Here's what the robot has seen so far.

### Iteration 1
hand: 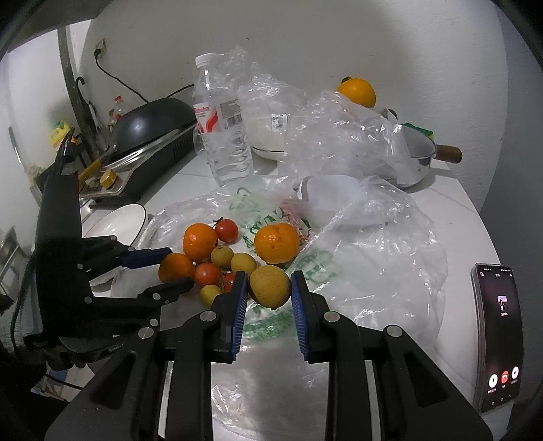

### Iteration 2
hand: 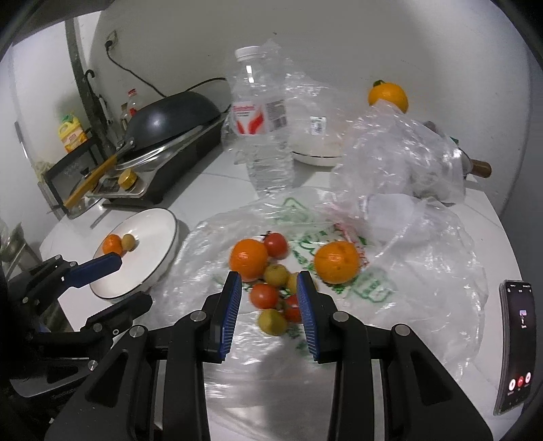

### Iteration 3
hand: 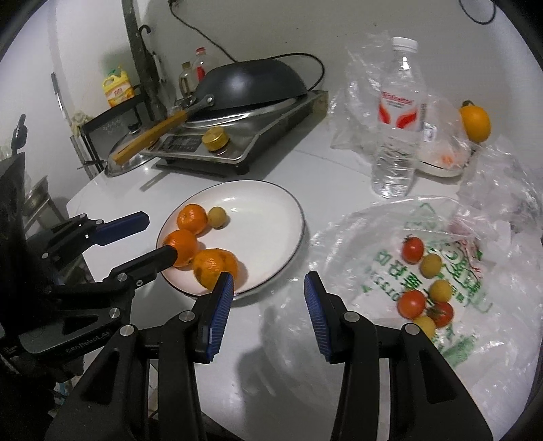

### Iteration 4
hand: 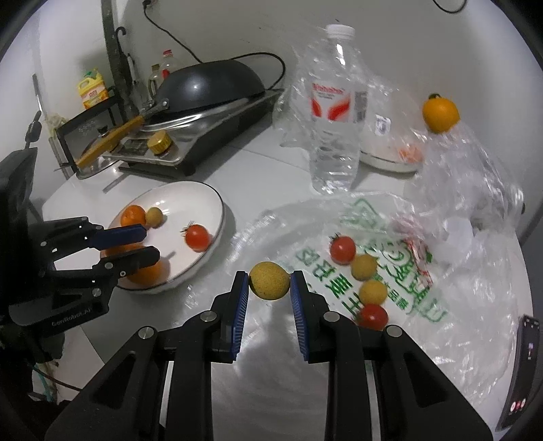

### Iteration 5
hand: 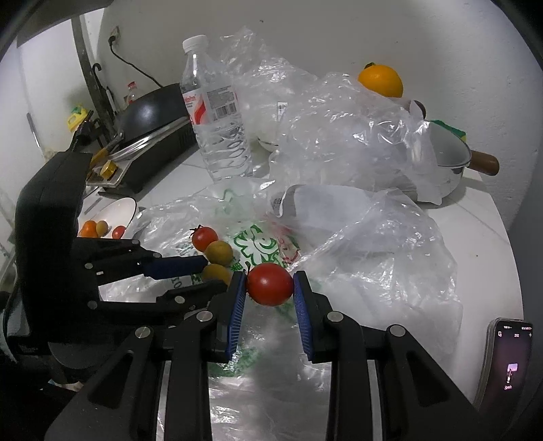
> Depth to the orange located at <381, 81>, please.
Roughly 278 mm
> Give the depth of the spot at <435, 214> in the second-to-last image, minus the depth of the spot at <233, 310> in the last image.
67 mm
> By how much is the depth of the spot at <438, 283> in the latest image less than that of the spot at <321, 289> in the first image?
78 mm
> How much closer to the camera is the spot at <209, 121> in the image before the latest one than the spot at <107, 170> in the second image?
64 mm
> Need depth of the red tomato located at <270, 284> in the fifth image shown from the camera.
Roughly 110 mm
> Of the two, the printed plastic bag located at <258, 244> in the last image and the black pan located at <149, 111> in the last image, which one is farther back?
The black pan
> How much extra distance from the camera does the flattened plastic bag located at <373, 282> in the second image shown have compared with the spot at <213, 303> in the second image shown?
Roughly 97 mm
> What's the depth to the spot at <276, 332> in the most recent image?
Roughly 144 mm
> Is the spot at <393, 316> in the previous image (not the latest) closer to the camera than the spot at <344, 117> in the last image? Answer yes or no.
No
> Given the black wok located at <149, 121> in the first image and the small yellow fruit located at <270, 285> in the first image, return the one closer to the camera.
The small yellow fruit
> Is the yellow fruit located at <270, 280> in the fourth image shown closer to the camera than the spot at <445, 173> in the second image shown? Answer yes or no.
Yes
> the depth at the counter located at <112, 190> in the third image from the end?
Roughly 450 mm
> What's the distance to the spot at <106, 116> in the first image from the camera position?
Roughly 744 mm
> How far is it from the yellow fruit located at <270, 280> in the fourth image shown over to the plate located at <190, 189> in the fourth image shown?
Roughly 212 mm
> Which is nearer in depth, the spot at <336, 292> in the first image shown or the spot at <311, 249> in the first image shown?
The spot at <336, 292> in the first image shown
